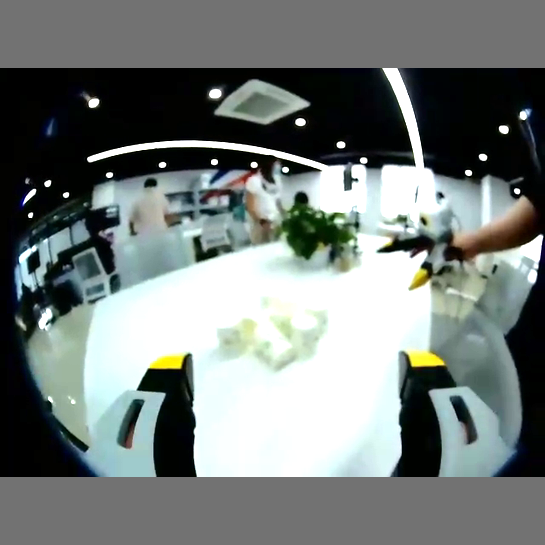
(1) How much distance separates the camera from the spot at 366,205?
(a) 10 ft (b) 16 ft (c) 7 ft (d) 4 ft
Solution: (b)
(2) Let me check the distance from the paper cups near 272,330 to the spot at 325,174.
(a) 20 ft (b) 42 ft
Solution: (a)
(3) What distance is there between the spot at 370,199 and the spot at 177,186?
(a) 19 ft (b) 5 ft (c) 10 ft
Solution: (a)
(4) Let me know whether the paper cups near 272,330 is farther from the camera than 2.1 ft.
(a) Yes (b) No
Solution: (b)
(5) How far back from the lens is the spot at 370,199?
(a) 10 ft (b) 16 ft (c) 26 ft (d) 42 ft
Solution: (b)
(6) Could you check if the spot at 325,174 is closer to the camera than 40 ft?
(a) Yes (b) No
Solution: (a)
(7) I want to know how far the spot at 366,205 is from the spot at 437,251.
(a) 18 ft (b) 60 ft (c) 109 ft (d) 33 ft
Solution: (a)
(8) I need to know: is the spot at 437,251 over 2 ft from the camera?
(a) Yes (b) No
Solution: (b)
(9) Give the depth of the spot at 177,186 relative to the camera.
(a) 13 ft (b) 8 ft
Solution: (a)
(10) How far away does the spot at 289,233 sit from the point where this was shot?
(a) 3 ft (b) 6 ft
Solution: (a)
